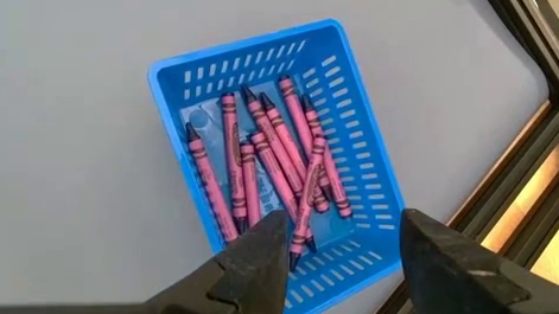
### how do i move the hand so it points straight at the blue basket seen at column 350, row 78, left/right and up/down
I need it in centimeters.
1.3 cm right / 2.3 cm up

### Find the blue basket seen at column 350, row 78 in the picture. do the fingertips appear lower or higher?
lower

